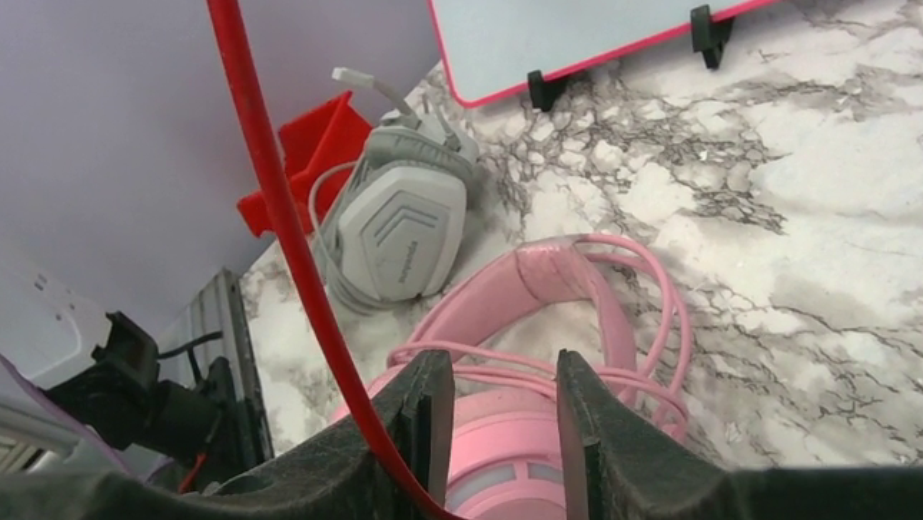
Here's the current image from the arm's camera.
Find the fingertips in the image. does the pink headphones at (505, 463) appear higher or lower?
Lower.
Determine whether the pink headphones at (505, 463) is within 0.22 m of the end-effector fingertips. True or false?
True.
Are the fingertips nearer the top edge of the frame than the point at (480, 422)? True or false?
True.
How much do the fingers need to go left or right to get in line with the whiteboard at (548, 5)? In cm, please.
Right by 2.6 cm.
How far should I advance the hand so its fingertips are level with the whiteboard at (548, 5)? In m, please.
About 0.426 m.
